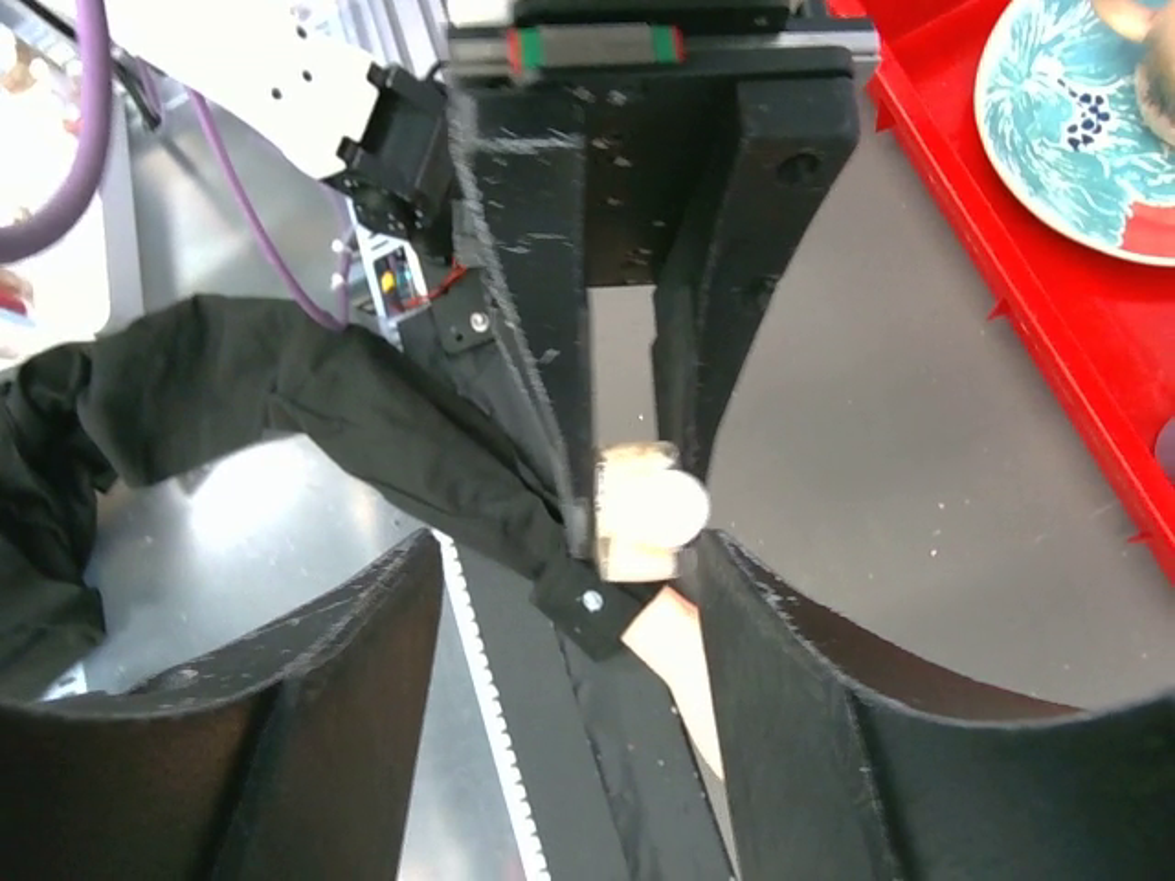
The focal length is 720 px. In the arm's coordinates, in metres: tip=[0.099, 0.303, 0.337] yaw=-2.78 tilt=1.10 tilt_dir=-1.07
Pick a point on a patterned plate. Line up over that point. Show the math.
Patterned plate: at (1067, 138)
Going straight down, the gripper lands at: (601, 551)
Offset right in the image ≈ 0.221 m
Offset up in the image ≈ 0.255 m
Image right, in the arm's axes = (cos(yaw), sin(yaw)) = (cos(-2.78), sin(-2.78)) = (-0.935, -0.354)
Image up, in the arm's axes = (-sin(yaw), cos(yaw)) = (0.354, -0.935)
Move = offset right × image right + offset up × image up = 0.221 × (-0.935, -0.354) + 0.255 × (0.354, -0.935) = (-0.116, -0.317) m
Goal = tip + move = (0.099, 0.303) + (-0.116, -0.317) = (-0.017, -0.014) m
Distance to move = √((-0.116)² + (-0.317)²) = 0.338 m
Lined up before moving (within 0.02 m)? 0.338 ≥ 0.02, so no
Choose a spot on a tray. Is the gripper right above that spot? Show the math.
Tray: at (1091, 312)
Going straight down, the gripper lands at: (601, 551)
Offset right in the image ≈ 0.226 m
Offset up in the image ≈ 0.152 m
Image right, in the arm's axes = (cos(yaw), sin(yaw)) = (cos(-2.78), sin(-2.78)) = (-0.935, -0.354)
Image up, in the arm's axes = (-sin(yaw), cos(yaw)) = (0.354, -0.935)
Move = offset right × image right + offset up × image up = 0.226 × (-0.935, -0.354) + 0.152 × (0.354, -0.935) = (-0.158, -0.222) m
Goal = tip + move = (0.099, 0.303) + (-0.158, -0.222) = (-0.059, 0.081) m
Distance to move = √((-0.158)² + (-0.222)²) = 0.272 m
Lined up (within 0.02 m)? 0.272 ≥ 0.02, so no
